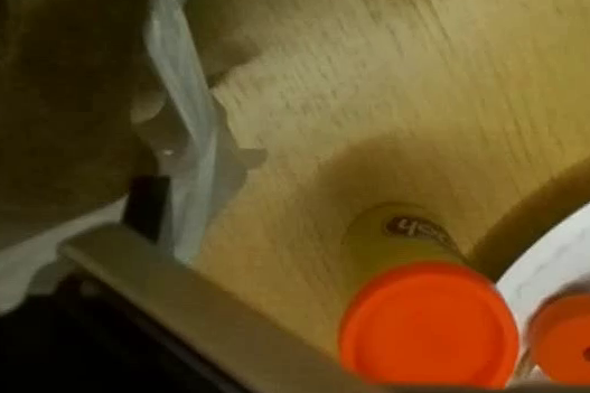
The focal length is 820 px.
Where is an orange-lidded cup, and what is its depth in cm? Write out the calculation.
Location: (428, 324)
Edges: (353, 292), (501, 298)
Span in pixels = sqrt((501 - 353)^2 + (298 - 292)^2) = 148 px
Real span ≈ 4.2 cm
Distance = focal length * real span / span in pixels = 820 * 4.2 / 148 = 23.3 cm
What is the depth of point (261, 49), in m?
0.26
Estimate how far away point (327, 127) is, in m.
0.27
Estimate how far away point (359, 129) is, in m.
0.27
